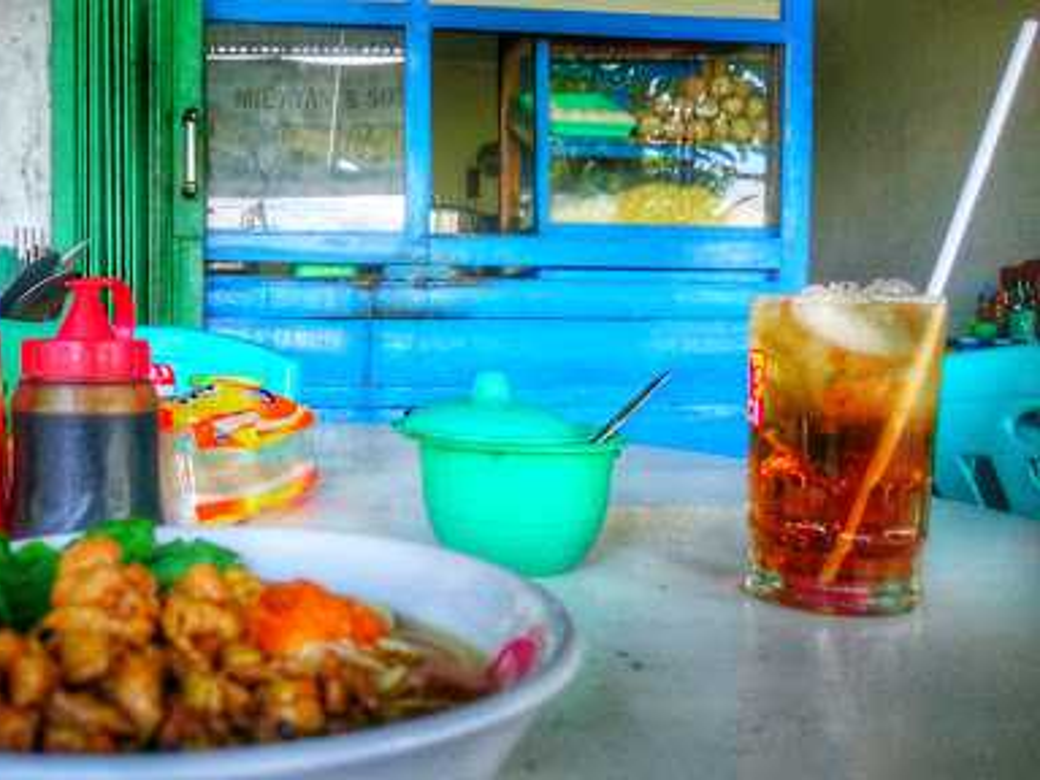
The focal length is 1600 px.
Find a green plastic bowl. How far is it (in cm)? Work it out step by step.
Location: (513, 480)
Endpoints: (399, 421), (599, 532)
Size in the image = sqrt((599 - 399)^2 + (532 - 421)^2) = 229 px
Actual size: about 11.5 cm
Depth = focal length * actual size / size in the image = 1600 * 11.5 / 229 = 80.3 cm
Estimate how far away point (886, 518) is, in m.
0.75
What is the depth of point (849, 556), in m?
0.76
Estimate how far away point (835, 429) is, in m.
0.77
